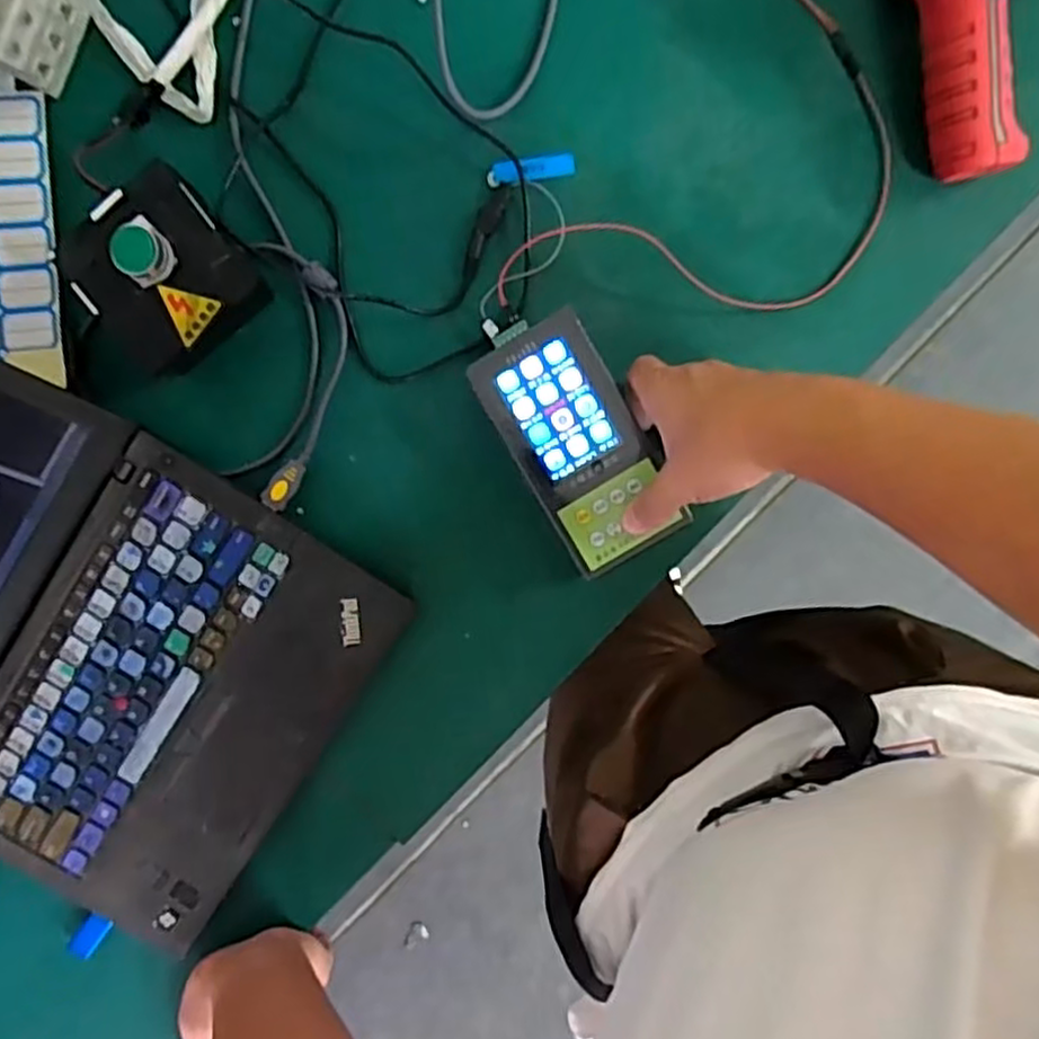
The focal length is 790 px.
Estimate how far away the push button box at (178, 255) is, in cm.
47.2
